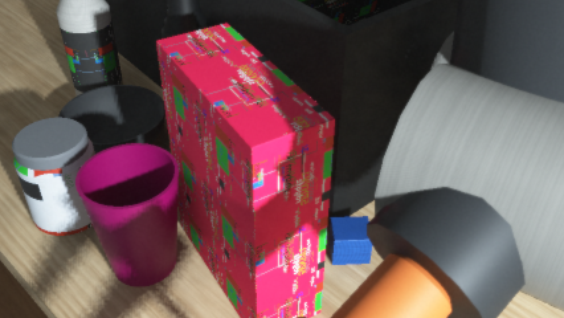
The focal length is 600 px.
Q1. Checking: how far is the jar seen at column 53, row 172 from my camera right now, in centimeters? Round it.
A1. 56 centimetres.

Q2. How much depth separates the cup seen at column 137, row 227 from pixel column 41, row 228, in centimeters? Round it.
A2. 10 centimetres.

Q3. From the camera, how far is pixel column 359, row 223, in centimeters? Round it.
A3. 58 centimetres.

Q4. Between pixel column 351, row 203 and pixel column 289, row 281, what's closest to the camera?
A4. Pixel column 289, row 281.

Q5. So how far away from us is pixel column 143, row 252 in this picture, in centimeters? Round it.
A5. 53 centimetres.

